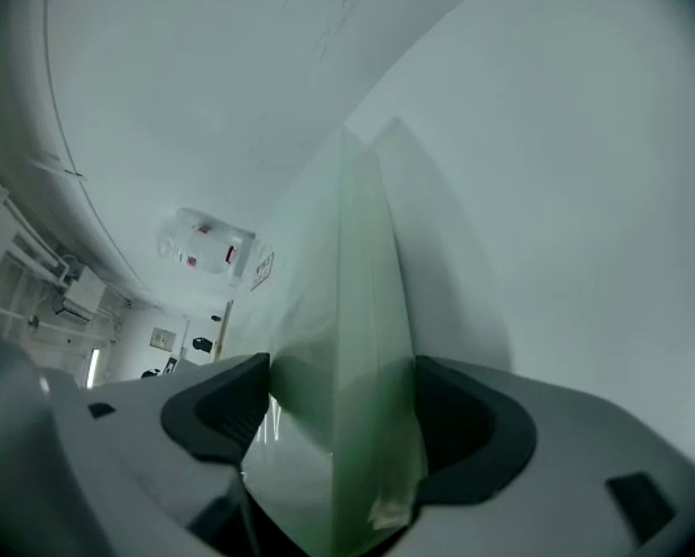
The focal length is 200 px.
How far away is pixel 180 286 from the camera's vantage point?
1.88 m

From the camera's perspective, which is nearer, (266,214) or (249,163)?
(249,163)

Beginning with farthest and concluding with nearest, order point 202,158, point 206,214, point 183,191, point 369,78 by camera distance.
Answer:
point 206,214 → point 183,191 → point 202,158 → point 369,78

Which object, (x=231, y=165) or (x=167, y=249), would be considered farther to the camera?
(x=167, y=249)

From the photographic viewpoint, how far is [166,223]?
0.84 metres

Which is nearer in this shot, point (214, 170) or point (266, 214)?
point (214, 170)

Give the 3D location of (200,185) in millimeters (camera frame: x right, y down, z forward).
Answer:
(-707, -431, 741)

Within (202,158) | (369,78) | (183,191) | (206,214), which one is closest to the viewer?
(369,78)

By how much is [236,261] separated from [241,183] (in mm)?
461

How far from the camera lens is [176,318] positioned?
3591 millimetres

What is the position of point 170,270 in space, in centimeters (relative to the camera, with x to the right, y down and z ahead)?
(-173.8, -3.9, 153.2)

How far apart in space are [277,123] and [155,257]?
170.9cm

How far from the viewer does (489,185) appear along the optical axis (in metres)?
0.12

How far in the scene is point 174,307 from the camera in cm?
280.2

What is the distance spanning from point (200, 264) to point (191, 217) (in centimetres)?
28.3

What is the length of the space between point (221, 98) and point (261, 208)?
1.772 feet

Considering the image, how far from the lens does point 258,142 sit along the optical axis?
1.955 ft

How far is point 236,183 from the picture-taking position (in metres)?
0.76

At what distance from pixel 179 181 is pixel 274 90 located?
26.17 inches

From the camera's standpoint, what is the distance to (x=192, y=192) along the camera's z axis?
772 millimetres

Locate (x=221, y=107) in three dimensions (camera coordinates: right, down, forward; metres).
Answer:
(-0.430, -0.572, 0.450)

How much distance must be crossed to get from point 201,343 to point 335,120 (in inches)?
142.25

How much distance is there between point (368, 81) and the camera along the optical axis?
419 millimetres
